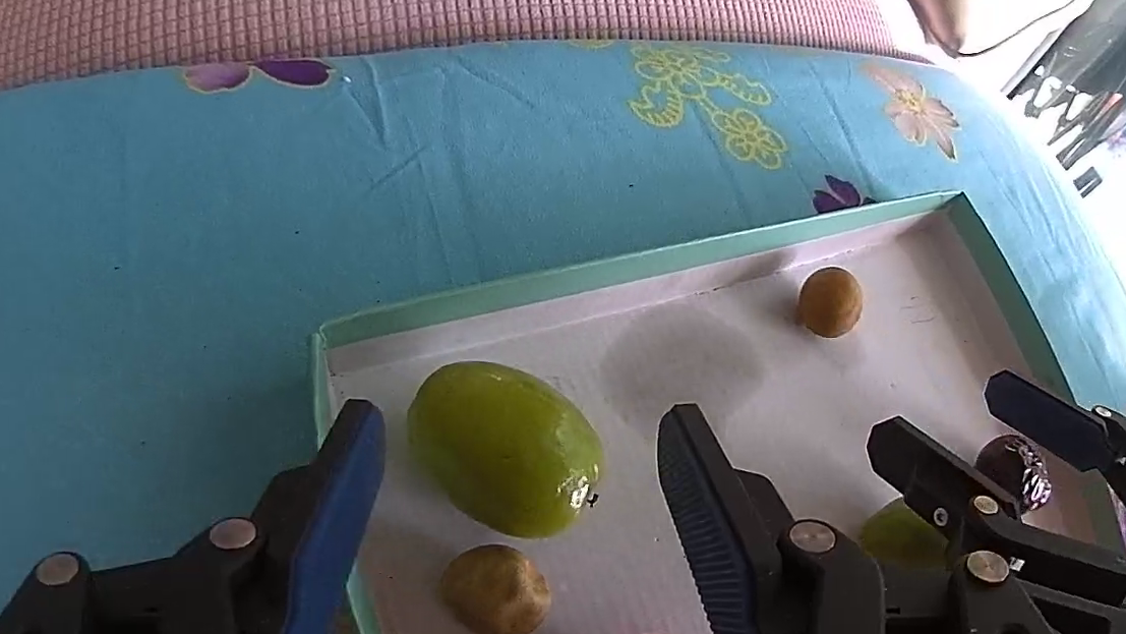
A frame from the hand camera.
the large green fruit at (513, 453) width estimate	47 millimetres.
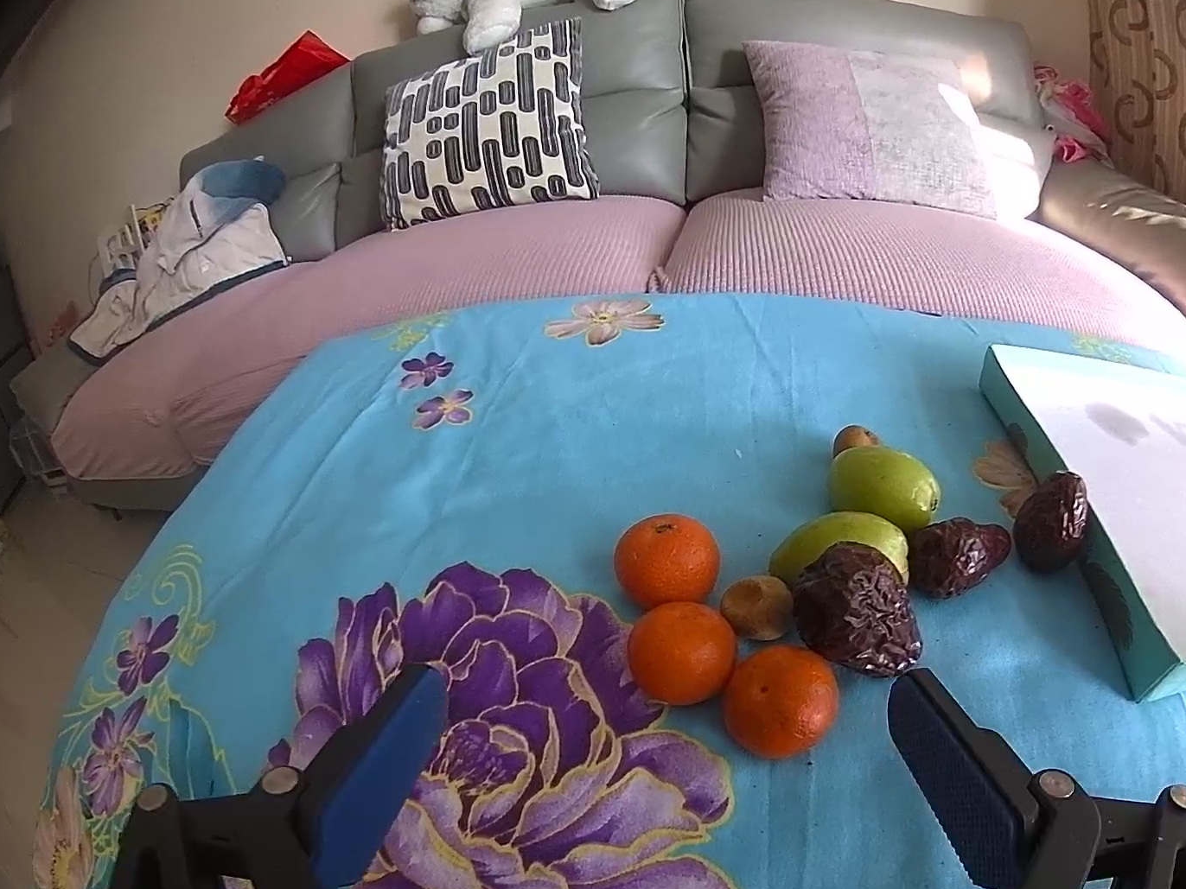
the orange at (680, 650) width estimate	34 millimetres.
